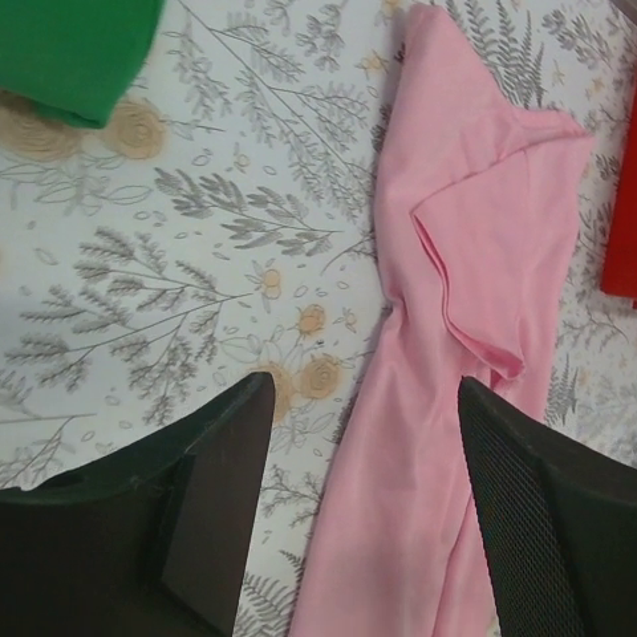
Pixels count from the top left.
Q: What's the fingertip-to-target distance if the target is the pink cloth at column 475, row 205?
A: Close to 268 mm.
